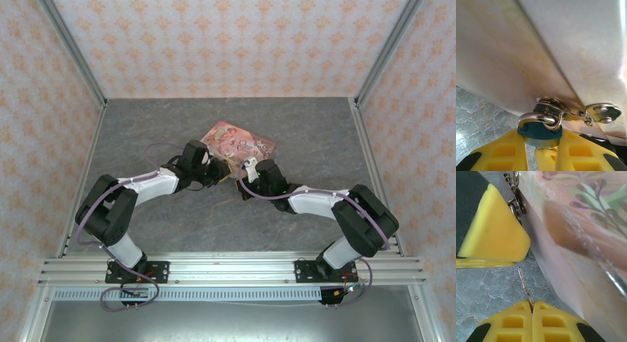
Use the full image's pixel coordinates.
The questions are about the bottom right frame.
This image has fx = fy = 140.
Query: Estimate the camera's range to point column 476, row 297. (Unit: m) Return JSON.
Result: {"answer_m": 0.180}
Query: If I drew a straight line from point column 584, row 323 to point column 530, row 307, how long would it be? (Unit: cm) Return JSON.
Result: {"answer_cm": 3.0}
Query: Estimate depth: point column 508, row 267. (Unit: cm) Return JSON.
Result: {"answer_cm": 18.8}
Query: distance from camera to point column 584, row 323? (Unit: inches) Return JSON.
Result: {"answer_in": 2.6}
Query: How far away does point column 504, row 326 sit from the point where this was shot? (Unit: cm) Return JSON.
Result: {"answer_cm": 7.0}
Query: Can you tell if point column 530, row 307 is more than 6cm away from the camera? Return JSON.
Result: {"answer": true}
